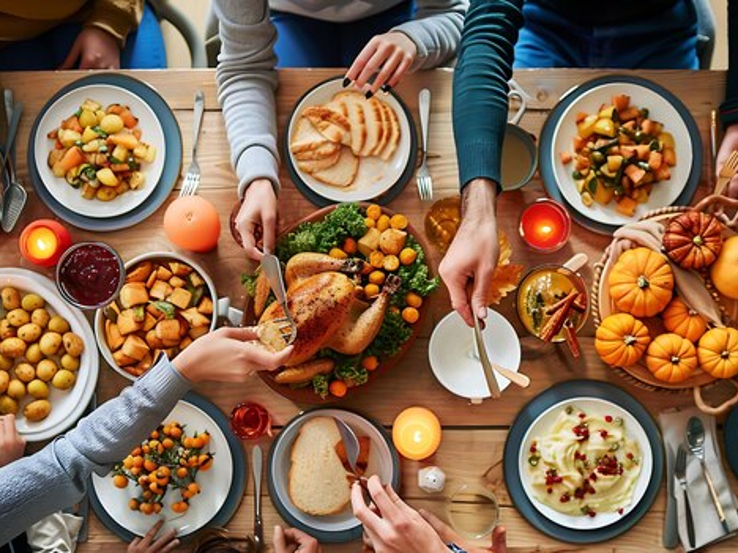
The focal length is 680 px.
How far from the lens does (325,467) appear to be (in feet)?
5.28

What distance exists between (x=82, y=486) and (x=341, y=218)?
826mm

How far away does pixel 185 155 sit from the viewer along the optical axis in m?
1.76

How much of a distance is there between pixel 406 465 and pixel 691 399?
698 mm

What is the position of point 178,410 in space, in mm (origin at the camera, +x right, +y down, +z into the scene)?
(-461, 325, 1670)

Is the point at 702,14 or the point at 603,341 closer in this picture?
the point at 603,341

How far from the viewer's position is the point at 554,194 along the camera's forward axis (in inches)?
66.1

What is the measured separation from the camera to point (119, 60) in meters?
2.00

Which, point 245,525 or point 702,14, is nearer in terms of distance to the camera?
point 245,525

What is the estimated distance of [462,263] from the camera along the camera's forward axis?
1.37 m

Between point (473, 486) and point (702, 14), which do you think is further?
point (702, 14)

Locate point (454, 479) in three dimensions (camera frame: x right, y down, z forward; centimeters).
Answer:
(21, 49, 164)

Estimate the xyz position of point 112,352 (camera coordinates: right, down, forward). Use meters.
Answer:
(-0.62, 0.18, 1.66)

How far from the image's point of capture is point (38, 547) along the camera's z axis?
162 centimetres

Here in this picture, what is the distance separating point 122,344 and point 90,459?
0.28 m

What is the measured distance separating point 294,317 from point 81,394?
23.7 inches

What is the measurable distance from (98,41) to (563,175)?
52.7 inches

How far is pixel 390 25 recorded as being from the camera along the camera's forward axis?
208 centimetres

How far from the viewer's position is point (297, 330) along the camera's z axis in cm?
148

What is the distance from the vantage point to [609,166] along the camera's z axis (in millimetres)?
1625

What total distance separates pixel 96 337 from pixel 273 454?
1.66 ft
